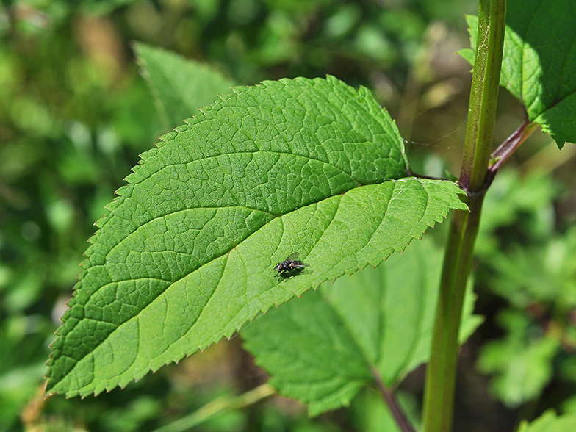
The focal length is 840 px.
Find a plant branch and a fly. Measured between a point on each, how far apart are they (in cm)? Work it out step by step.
Plant branch: pixel (508, 148), depth: about 14.1 cm
Fly: pixel (290, 266), depth: about 13.0 cm
Offset across the image: about 4.1 cm
Depth offset = 14.1 - 13.0 = 1.1 cm
Total distance = sqrt(offset across the image^2 + depth offset^2) = sqrt(4.1^2 + 1.1^2) = 4.2 cm
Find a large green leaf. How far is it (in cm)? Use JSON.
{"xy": [238, 227], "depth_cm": 13.0}
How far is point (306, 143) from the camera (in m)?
0.14
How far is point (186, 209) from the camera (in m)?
0.13
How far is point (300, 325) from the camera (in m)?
0.20
